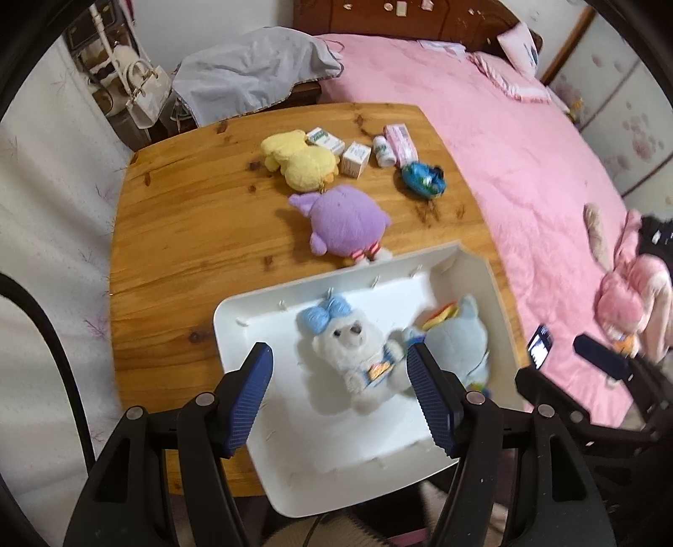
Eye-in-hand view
**I'd like the distance from the camera to the spot at pixel (177, 425). I need it in cm.**
Looks like 6.1 cm.

**Can you measure the spot at pixel (177, 425) to the spot at pixel (352, 69) (cm)?**
Roughly 98.1 cm in a straight line.

**Which of the spot at pixel (293, 460) and the spot at pixel (428, 192) is at the greater distance from the camera?**
The spot at pixel (428, 192) sits farther back.

**Compute the depth of the spot at pixel (150, 329) in camera coordinates. I need it in cm.**
It's about 29.5 cm away.

